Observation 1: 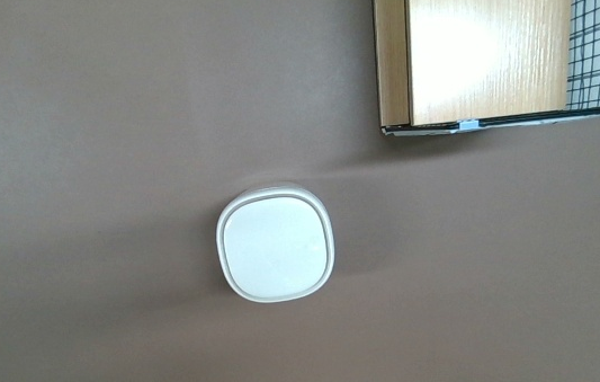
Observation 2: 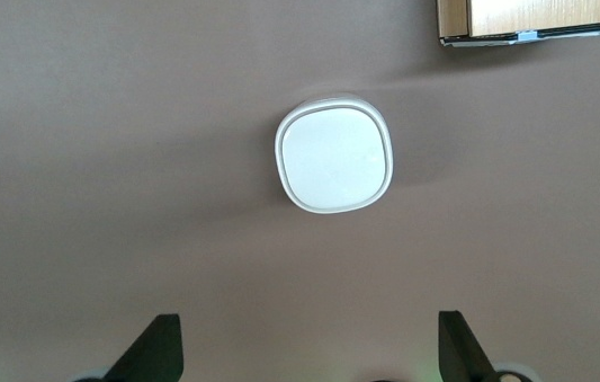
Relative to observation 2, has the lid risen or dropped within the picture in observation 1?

dropped

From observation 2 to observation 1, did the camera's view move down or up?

up

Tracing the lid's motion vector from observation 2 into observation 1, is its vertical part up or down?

down

